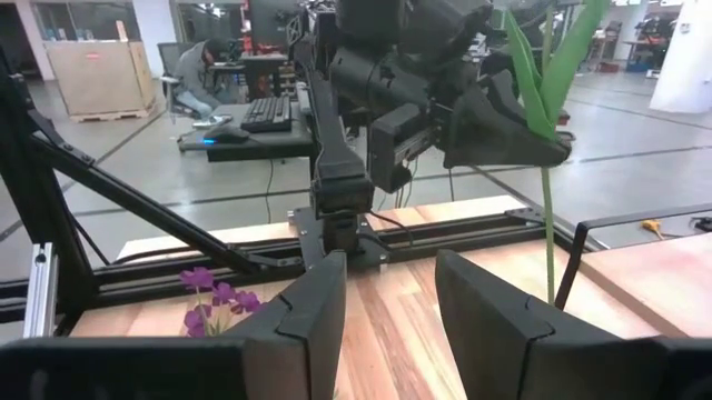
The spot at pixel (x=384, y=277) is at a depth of 0.5 metres.
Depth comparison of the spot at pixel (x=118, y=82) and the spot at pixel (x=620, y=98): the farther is the spot at pixel (x=620, y=98).
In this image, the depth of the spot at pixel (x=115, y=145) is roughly 4.0 metres.
